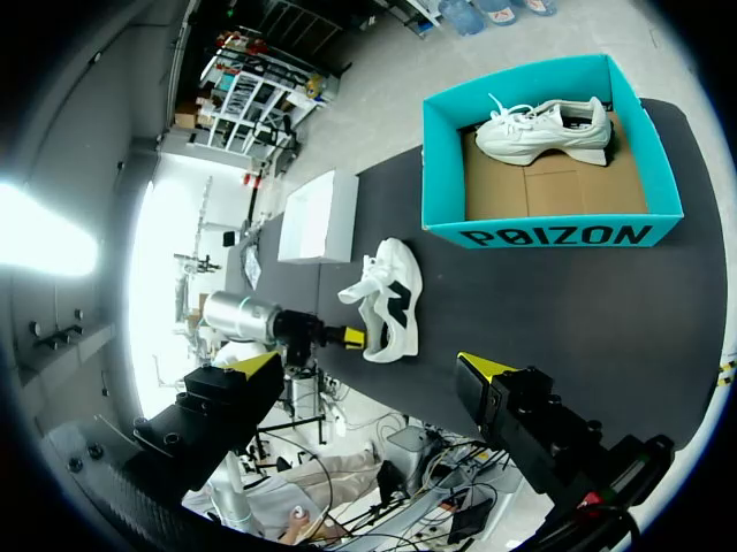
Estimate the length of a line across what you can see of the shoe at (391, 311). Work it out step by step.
Physical span ≈ 24.7 cm
Endpoints: (368, 257), (409, 354)
Apparent span = √((409 - 368)² + (354 - 257)²) = 105 px
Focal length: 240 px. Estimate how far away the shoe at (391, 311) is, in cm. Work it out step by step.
Distance = focal length × physical span / apparent span = 240 × 24.7 / 105 = 56.5 cm
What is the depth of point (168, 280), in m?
3.264
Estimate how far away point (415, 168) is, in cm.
60.2
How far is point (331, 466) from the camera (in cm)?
116.1
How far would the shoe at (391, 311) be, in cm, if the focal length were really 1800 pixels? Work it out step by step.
Distance = focal length × physical span / apparent span = 1800 × 24.7 / 105 = 423.4 cm
